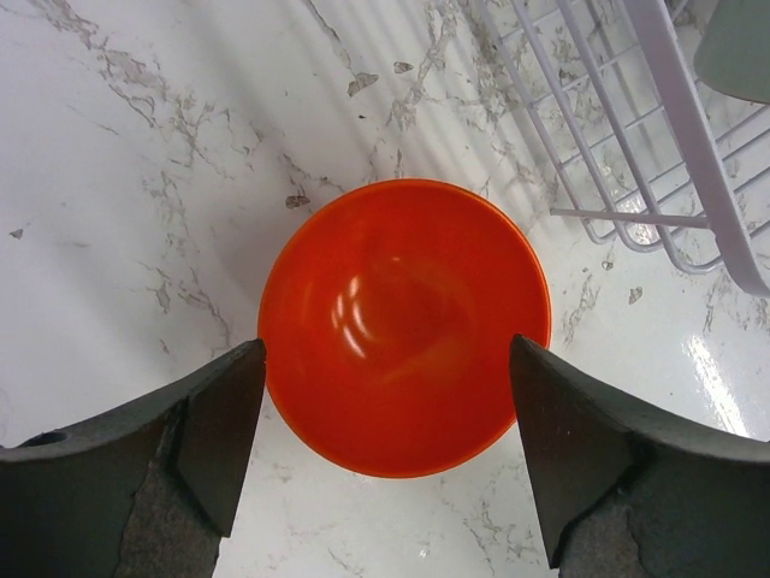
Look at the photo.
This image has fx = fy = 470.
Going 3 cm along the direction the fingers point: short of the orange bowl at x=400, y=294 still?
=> yes
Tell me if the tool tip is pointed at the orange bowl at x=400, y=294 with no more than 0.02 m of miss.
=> no
